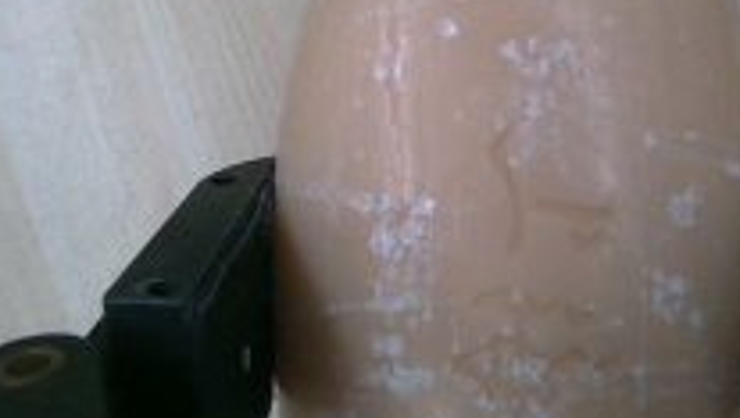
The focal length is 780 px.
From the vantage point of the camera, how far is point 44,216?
161 mm

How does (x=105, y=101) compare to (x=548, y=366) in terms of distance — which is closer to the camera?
(x=548, y=366)

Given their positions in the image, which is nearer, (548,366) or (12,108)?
(548,366)

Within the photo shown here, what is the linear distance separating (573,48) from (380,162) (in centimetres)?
2.1

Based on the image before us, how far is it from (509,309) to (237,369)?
2.7 centimetres

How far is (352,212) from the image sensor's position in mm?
76

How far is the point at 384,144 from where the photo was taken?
2.89 inches

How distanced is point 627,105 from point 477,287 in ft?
0.073

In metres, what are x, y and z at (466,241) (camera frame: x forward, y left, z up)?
(0.072, -0.009, -0.003)

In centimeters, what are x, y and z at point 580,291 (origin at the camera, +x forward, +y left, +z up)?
(7.1, -1.9, -0.8)

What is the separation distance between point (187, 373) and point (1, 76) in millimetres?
118

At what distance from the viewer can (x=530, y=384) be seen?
0.072 meters

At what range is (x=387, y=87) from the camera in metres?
0.073

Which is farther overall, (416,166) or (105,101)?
(105,101)

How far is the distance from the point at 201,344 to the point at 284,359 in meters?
0.018

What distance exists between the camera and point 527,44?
0.232 feet

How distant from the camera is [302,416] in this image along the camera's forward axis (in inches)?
3.30

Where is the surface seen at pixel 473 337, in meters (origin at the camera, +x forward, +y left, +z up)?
(0.072, -0.010, -0.012)

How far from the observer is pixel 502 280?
7.1 cm

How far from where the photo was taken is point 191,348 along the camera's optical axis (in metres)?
0.068

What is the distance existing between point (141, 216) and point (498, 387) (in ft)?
0.349
